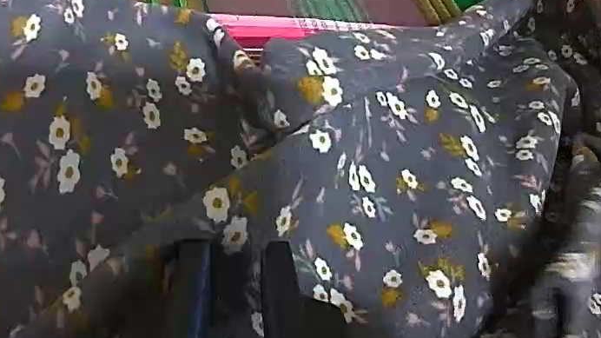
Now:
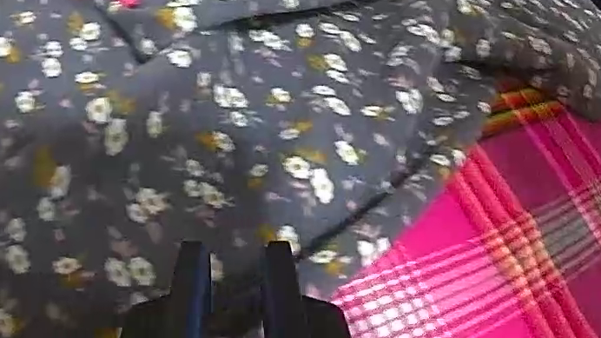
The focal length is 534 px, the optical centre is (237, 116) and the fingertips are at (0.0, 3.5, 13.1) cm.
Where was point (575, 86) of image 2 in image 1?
out of view
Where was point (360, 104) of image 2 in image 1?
[493, 205]
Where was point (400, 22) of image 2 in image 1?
[527, 102]
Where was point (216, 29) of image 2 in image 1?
[358, 100]
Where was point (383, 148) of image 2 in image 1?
[513, 258]
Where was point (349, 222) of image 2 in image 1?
out of view
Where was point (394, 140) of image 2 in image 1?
[522, 249]
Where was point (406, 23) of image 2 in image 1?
[534, 107]
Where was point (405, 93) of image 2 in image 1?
[535, 195]
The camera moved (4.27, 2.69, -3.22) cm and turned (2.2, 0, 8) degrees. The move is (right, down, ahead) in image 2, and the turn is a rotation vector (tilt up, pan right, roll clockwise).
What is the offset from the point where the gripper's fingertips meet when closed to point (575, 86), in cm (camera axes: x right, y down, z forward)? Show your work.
Same point in image 1: out of view, so can't triangulate
Depth: about 24.2 cm
Right of the camera: about 17.9 cm
Down from the camera: about -1.6 cm
Offset = (right, down, depth) - fingertips = (17.9, -1.6, 24.2) - (0.0, 3.5, 13.1) = (17.9, -5.1, 11.1) cm
If I closed now, would that point be between the fingertips? no
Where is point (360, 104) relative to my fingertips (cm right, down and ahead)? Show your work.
Same point in image 1: (493, 205)
Lens distortion: too large to triangulate
Depth: about 19.1 cm
Right of the camera = (x - centre x) * depth / focal length = (360 - 237) * 19.1 / 534 = 4.4 cm
Down from the camera = (y - centre y) * depth / focal length = (104 - 116) * 19.1 / 534 = -0.4 cm
Offset = (right, down, depth) - fingertips = (4.4, -0.4, 19.1) - (0.0, 3.5, 13.1) = (4.4, -3.9, 6.0) cm
If I closed now, would that point be between the fingertips? no
